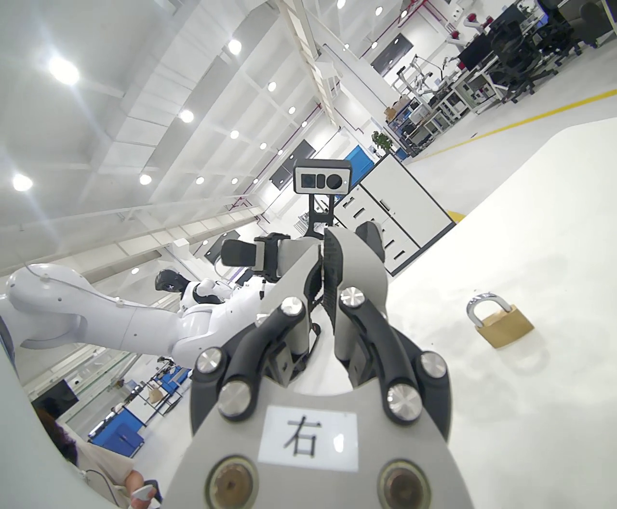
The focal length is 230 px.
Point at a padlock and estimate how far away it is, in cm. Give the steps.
Pixel: (502, 322)
Edge pixels: (480, 334), (512, 304)
Apparent size = sqrt((512 - 480)^2 + (334 - 304)^2) = 44 px
True size ≈ 4.3 cm
Depth = focal length * true size / apparent size = 230 * 4.3 / 44 = 22.5 cm
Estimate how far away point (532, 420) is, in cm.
15.7
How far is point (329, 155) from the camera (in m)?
6.767
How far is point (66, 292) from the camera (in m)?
0.389
